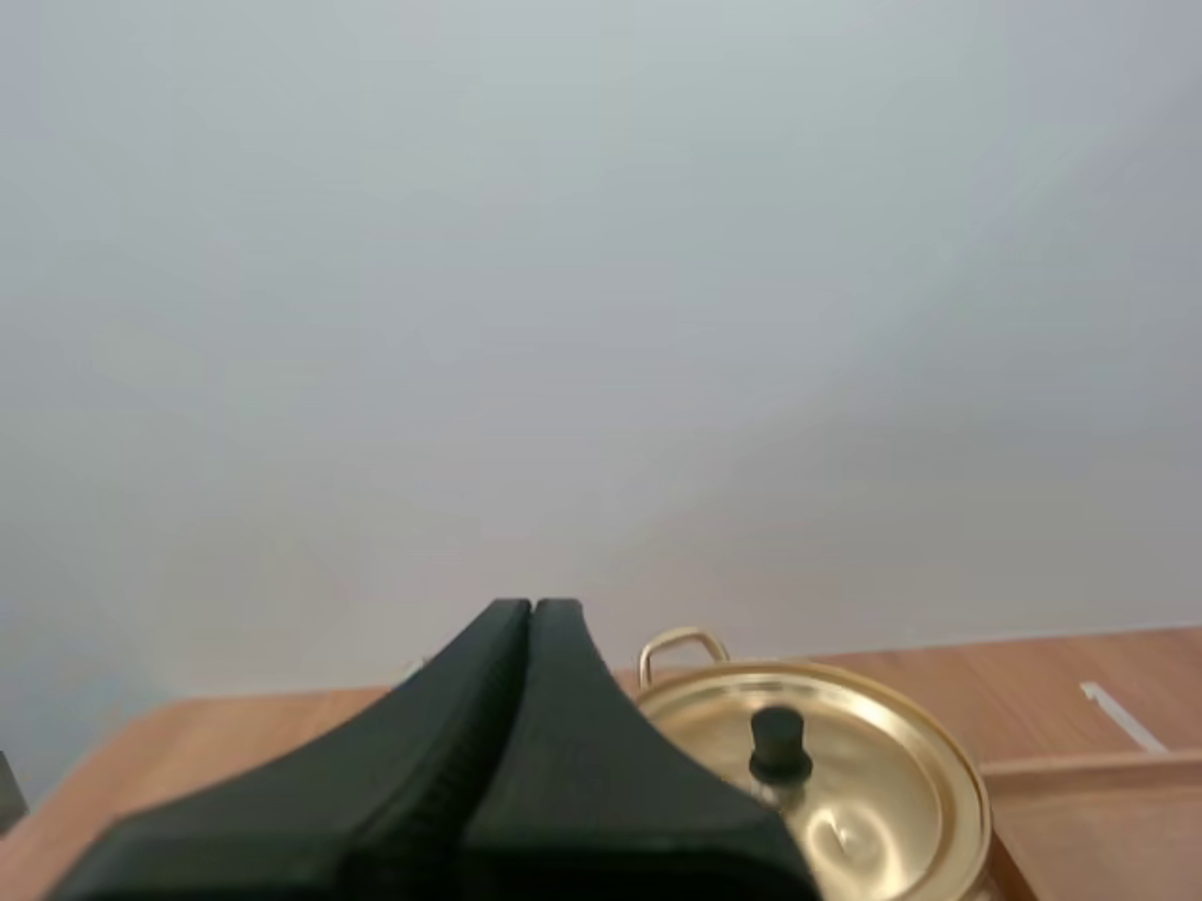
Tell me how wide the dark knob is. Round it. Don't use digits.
two centimetres
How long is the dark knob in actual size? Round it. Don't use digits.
three centimetres
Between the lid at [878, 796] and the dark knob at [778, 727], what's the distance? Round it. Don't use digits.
five centimetres
